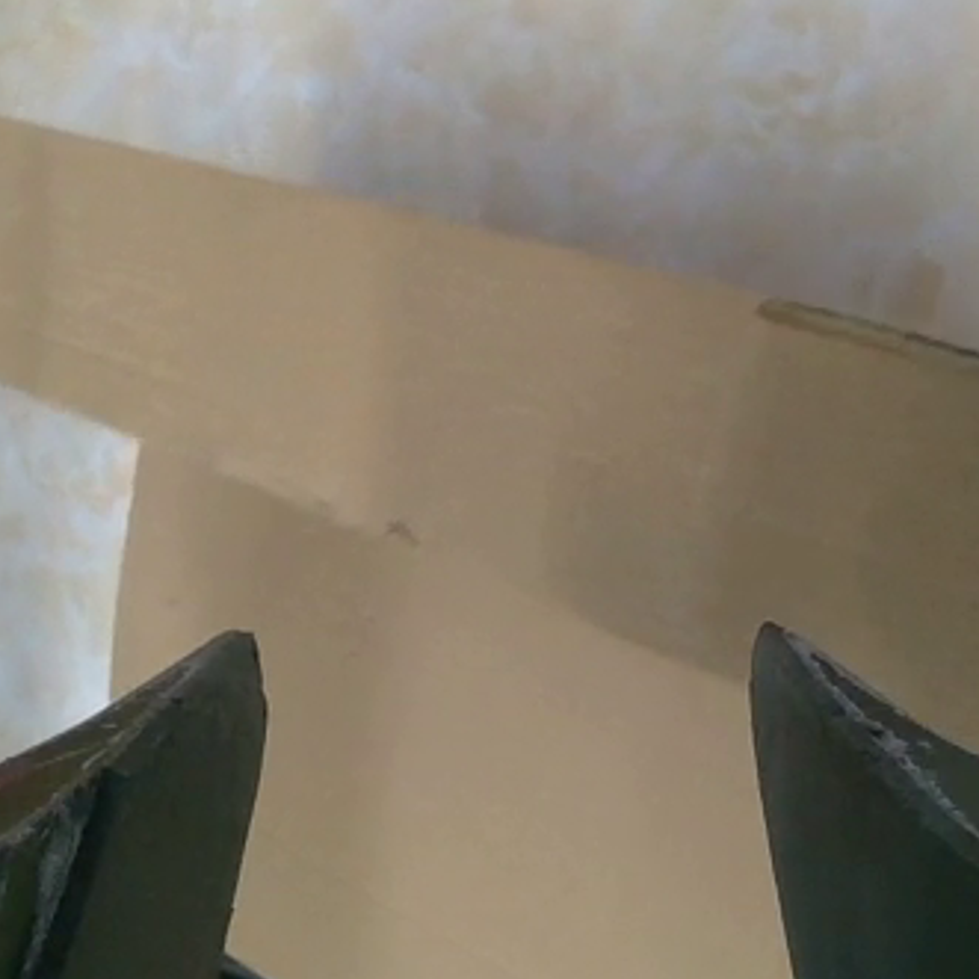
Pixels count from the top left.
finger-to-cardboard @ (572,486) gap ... 52 millimetres
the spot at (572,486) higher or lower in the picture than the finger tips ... higher
